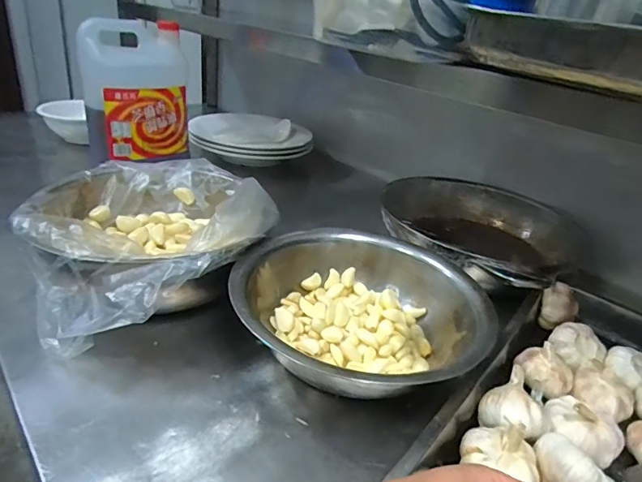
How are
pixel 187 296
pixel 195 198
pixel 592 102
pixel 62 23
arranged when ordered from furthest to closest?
pixel 62 23, pixel 592 102, pixel 195 198, pixel 187 296

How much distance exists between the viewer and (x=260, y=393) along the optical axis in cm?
46.2

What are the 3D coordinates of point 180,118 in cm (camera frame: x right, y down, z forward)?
(-28.8, -24.9, 92.4)

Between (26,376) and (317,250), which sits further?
(317,250)

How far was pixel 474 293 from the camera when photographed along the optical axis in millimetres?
519

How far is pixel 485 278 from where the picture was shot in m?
0.660

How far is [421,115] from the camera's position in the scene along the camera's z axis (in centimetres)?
128.0

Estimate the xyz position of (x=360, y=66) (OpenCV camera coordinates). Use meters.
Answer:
(0.110, -0.491, 1.270)

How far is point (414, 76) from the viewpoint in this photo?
1.245m

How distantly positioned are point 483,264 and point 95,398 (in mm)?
477

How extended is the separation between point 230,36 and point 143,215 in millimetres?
1100

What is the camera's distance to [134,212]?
66.0cm

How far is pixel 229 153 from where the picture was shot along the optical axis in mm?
1086

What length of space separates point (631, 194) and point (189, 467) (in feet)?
3.602

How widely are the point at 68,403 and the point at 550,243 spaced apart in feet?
2.349

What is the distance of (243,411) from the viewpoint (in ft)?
1.420

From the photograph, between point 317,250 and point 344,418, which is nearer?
point 344,418

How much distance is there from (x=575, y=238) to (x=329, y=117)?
791 mm

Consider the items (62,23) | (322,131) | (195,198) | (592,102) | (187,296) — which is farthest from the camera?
(62,23)

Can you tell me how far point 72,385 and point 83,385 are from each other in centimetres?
1.0

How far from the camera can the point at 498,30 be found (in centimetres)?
45.0

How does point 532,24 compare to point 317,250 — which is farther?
point 317,250

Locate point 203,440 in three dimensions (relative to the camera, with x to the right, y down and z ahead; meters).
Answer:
(-0.104, 0.176, 0.400)
